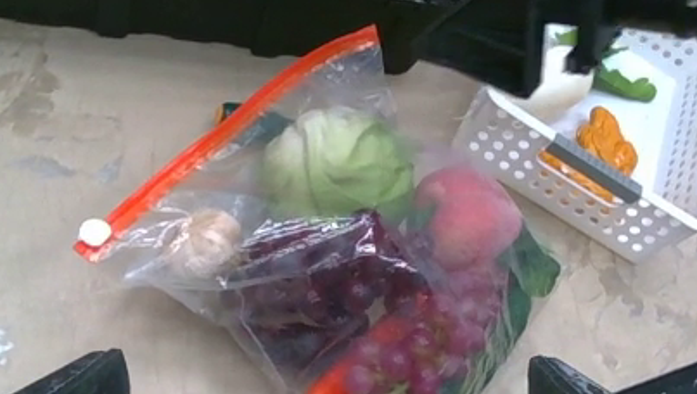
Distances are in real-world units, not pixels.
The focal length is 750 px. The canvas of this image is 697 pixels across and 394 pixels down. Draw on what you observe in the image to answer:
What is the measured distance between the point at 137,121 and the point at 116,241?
0.145m

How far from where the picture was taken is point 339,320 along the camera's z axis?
417 millimetres

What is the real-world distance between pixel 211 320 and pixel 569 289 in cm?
29.2

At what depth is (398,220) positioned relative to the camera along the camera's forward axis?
45.7 centimetres

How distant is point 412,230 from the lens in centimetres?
45.4

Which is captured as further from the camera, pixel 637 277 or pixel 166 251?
pixel 637 277

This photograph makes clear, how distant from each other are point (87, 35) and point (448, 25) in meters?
0.298

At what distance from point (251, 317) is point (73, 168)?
0.173m

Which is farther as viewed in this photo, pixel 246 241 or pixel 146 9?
pixel 146 9

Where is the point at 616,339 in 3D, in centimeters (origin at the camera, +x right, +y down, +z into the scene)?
(21.5, 11.5, 58.8)

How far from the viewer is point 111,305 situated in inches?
18.27

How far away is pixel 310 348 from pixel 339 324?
2.4 centimetres

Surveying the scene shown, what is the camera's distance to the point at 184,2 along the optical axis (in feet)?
1.820

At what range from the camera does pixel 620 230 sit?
0.609 metres

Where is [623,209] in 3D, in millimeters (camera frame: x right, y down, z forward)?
(219, 11, 590)

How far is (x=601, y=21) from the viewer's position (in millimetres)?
365

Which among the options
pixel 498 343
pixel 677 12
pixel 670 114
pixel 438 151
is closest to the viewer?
pixel 677 12

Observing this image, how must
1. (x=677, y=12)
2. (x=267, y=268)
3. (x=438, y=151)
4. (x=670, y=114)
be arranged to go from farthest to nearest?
(x=670, y=114), (x=438, y=151), (x=267, y=268), (x=677, y=12)

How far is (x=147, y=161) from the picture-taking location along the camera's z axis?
527 mm

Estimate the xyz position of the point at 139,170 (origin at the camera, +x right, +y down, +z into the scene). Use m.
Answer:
(-0.144, -0.018, 0.520)

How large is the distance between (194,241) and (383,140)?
13.4 cm

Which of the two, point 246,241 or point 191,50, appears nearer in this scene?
point 246,241

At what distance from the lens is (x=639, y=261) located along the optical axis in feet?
2.076
